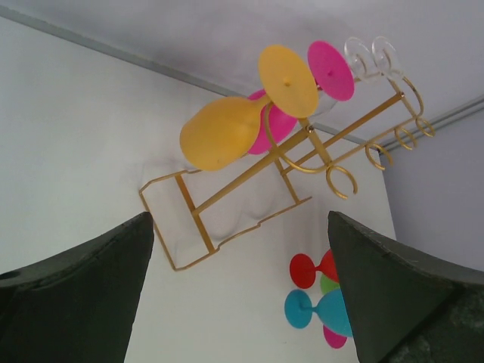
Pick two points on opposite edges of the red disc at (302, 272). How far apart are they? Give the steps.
Real span ≈ 7.2 cm
Endpoints: (302, 254), (302, 288)
Span in pixels = 288 - 254 = 34 px
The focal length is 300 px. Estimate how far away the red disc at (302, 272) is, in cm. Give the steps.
Depth = focal length · real span / span in pixels = 300 · 7.2 / 34 = 63.5 cm
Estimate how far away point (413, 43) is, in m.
0.603
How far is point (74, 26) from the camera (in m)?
0.541
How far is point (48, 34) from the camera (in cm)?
52.1
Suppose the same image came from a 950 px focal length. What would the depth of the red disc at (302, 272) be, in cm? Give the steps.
Depth = focal length · real span / span in pixels = 950 · 7.2 / 34 = 201.2 cm
